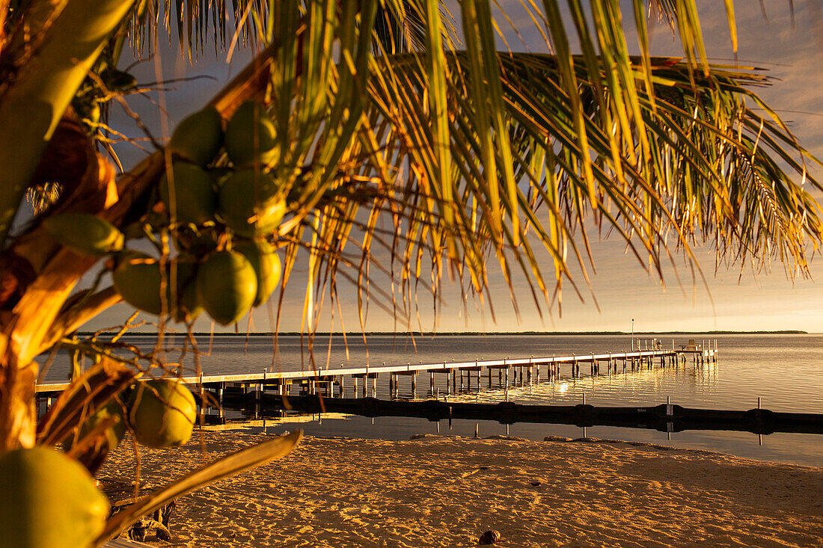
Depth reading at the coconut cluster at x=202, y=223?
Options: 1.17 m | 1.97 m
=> 1.97 m
